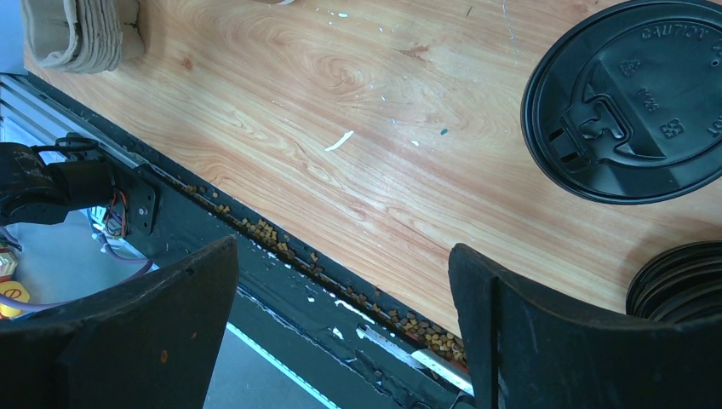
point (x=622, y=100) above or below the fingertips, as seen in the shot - Above.
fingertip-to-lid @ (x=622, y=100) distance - 136 millimeters.
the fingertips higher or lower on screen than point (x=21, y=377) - Higher.
